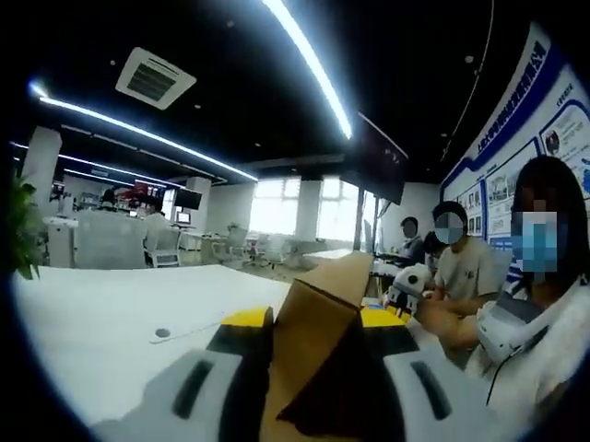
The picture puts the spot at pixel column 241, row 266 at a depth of 375 cm.
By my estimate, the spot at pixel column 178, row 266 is 233 cm from the camera.
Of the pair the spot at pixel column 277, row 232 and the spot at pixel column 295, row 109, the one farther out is the spot at pixel column 277, row 232.
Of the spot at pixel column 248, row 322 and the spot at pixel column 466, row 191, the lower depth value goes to the spot at pixel column 248, row 322.
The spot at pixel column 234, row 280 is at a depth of 87 cm.
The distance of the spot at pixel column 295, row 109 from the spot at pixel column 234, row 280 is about 253 cm.
